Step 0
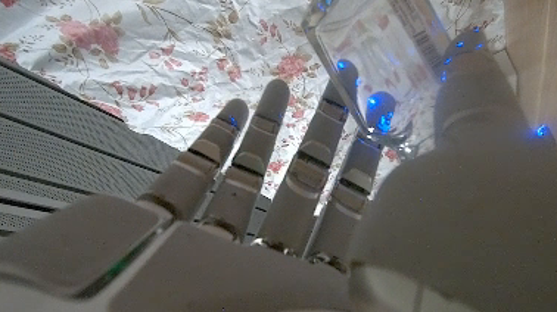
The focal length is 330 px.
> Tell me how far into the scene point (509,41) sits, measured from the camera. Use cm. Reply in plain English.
The depth of point (509,41) is 70.1 centimetres.
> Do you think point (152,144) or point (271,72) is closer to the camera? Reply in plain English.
Between point (152,144) and point (271,72), the lens is nearest to point (271,72).
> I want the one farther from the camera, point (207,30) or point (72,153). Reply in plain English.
Seen from the camera, of point (207,30) and point (72,153) the further one is point (72,153).
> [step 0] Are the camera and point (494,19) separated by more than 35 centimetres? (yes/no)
yes
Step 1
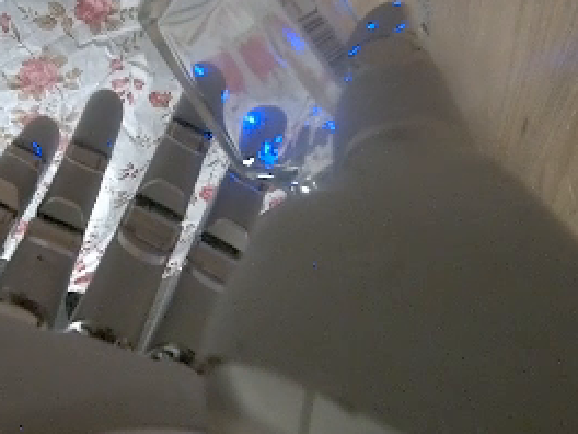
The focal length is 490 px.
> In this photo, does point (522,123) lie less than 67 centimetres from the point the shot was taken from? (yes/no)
yes
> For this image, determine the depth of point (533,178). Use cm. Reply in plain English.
In this image, the depth of point (533,178) is roughly 39.6 centimetres.
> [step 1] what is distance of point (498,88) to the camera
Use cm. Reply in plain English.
Point (498,88) lies at roughly 38.3 centimetres from the camera.
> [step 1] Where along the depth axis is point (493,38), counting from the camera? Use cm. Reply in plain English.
Point (493,38) has a depth from the camera of 35.3 centimetres.
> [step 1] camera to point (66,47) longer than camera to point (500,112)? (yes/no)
yes
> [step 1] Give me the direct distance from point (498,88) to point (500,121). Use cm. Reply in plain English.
Measured in 3D, the distance from point (498,88) to point (500,121) is 3.0 centimetres.
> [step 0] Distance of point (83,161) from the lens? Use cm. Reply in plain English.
The estimated depth of point (83,161) from the camera is 143.2 centimetres.
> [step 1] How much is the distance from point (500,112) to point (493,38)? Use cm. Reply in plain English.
The estimated distance from point (493,38) to point (500,112) is 6.1 centimetres.
